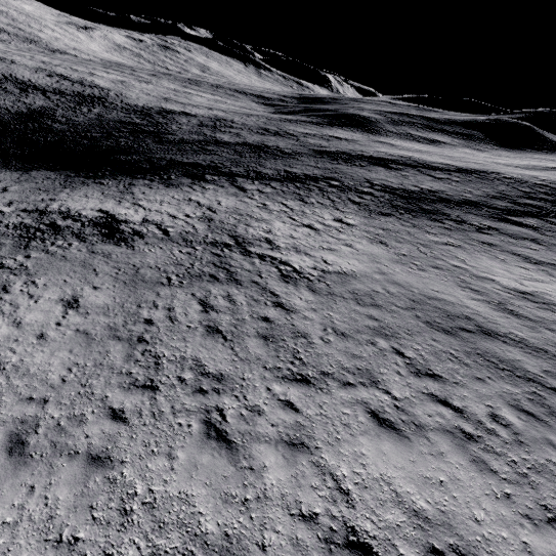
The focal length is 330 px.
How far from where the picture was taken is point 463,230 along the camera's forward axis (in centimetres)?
2449

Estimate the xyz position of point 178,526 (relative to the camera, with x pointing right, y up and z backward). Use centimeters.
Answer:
(-175, -438, -552)

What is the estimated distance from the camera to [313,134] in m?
66.0

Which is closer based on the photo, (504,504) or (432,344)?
(504,504)

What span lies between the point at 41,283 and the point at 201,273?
6500mm

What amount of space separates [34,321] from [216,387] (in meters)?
7.07

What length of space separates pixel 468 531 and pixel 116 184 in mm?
35050

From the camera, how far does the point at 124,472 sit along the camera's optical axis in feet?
20.7

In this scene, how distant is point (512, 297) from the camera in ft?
51.7

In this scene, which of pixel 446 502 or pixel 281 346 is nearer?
pixel 446 502

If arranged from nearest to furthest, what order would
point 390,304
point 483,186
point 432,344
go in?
point 432,344, point 390,304, point 483,186

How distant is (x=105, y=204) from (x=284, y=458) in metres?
25.2

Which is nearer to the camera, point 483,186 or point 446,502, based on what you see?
point 446,502

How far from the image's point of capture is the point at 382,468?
696cm

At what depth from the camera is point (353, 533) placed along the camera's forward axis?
5719 mm

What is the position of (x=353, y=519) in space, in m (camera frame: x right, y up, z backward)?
(1.41, -4.51, -5.94)

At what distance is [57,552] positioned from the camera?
5.00 metres

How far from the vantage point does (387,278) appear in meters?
16.3

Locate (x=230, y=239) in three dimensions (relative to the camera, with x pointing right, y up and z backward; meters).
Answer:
(-2.81, 2.27, -19.50)

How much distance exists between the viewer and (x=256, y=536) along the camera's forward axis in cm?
552

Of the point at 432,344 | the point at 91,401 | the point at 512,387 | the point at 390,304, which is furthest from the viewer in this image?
the point at 390,304

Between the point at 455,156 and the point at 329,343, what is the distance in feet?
190

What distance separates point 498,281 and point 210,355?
15628 millimetres
